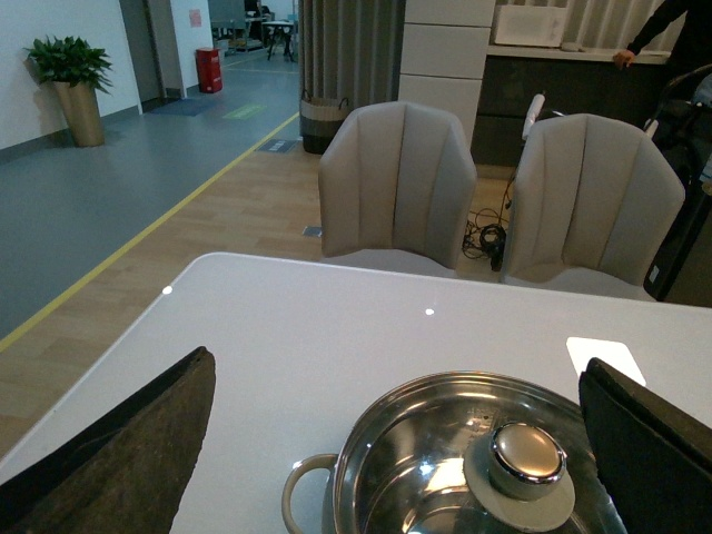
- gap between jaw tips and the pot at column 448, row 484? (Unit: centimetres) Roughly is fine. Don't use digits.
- thirty-six centimetres
